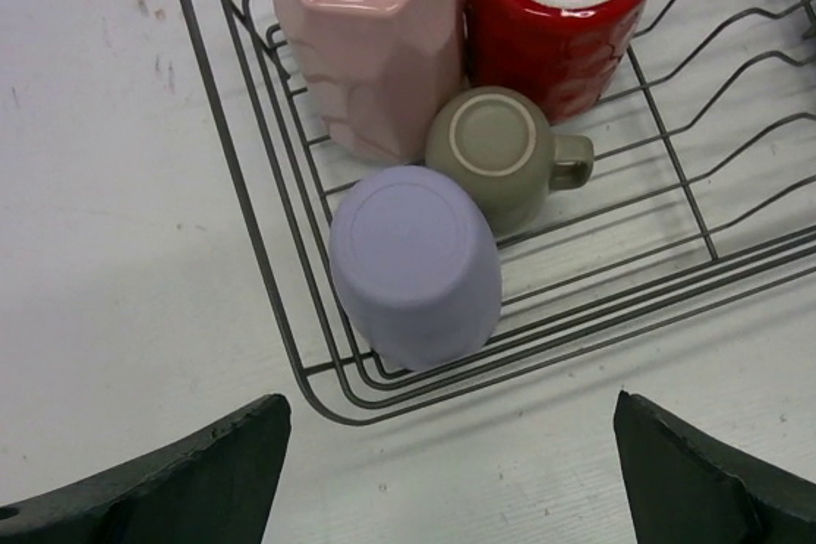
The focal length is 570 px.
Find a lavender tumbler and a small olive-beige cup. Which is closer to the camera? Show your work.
Lavender tumbler: at (415, 267), depth: about 19.7 cm
Small olive-beige cup: at (492, 142), depth: about 26.0 cm
Compare the depths: 19.7 < 26.0
Closer to the camera: lavender tumbler
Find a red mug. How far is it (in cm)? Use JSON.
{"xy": [548, 43], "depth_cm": 24.4}
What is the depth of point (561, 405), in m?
0.325
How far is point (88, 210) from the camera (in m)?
0.329
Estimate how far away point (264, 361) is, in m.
0.323
